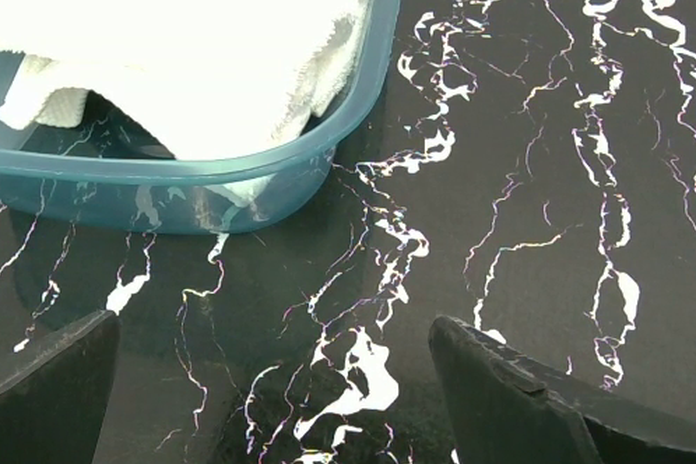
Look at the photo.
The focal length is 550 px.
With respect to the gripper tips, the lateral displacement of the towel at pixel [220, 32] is 28mm left.
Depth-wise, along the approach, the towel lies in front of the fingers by 157mm.
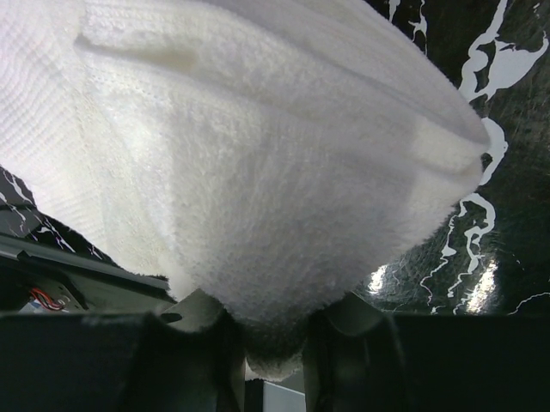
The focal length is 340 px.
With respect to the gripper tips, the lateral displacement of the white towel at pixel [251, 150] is 5mm left.
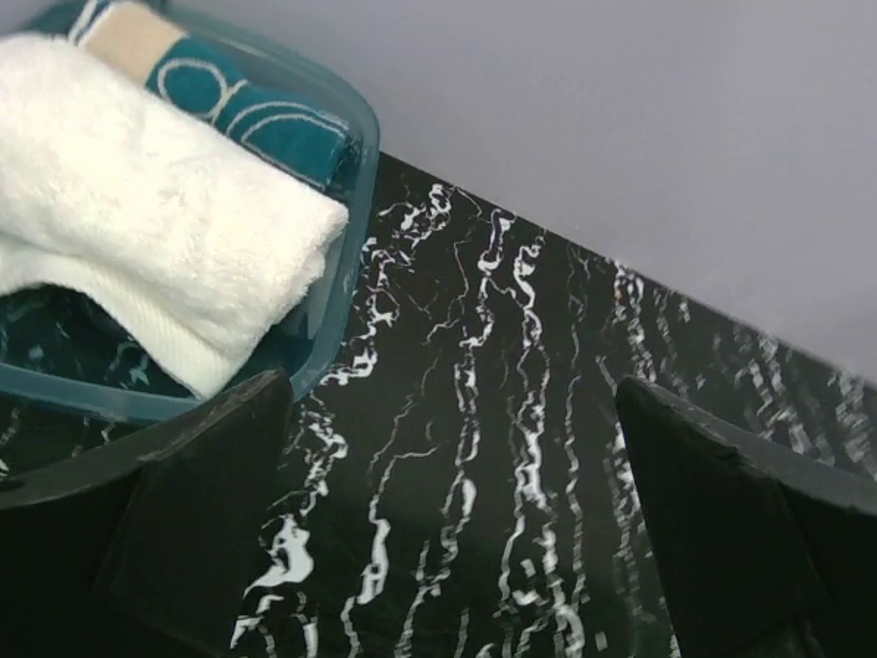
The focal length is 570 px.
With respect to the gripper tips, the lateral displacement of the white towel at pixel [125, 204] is 183mm left.
